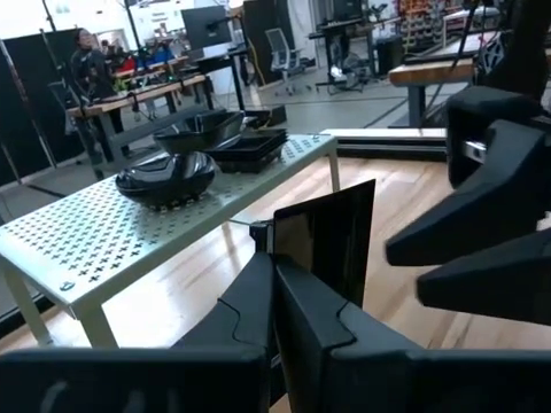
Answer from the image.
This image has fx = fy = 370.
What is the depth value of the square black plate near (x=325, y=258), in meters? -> 0.129m
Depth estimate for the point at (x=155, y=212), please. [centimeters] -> 31.3cm
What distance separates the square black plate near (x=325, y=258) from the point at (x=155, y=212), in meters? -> 0.220m
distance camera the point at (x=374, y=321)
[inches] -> 2.7in
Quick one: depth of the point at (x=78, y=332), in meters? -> 0.394m
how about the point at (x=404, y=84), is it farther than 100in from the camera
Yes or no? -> no
